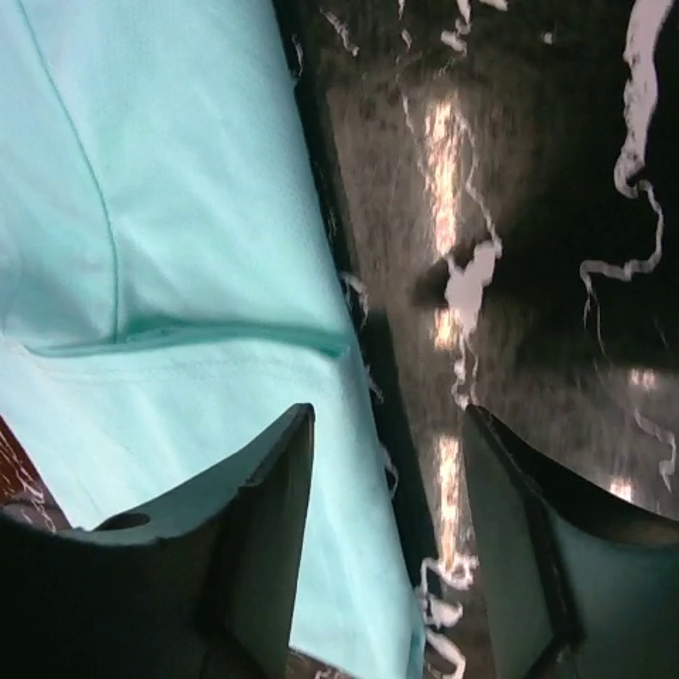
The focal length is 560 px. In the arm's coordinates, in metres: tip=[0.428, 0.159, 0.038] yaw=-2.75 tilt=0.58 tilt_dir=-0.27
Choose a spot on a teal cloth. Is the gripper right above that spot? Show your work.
Teal cloth: at (149, 186)
Where the gripper would land: (430, 366)
Gap right in the picture ≈ -0.094 m
Gap up in the picture ≈ 0.047 m
Picture right, in the arm's axes = (cos(yaw), sin(yaw)) = (cos(-2.75), sin(-2.75)) = (-0.924, -0.382)
Picture up, in the arm's axes = (-sin(yaw), cos(yaw)) = (0.382, -0.924)
Move = gap right * picture right + gap up * picture up = -0.094 * (-0.924, -0.382) + 0.047 * (0.382, -0.924) = (0.105, -0.008) m
New position = tip + move = (0.428, 0.159) + (0.105, -0.008) = (0.533, 0.151) m
Length of the move = sqrt(0.105^2 + (-0.008)^2) = 0.105 m
Lined up (within 0.02 m)? 0.105 >= 0.02, so no
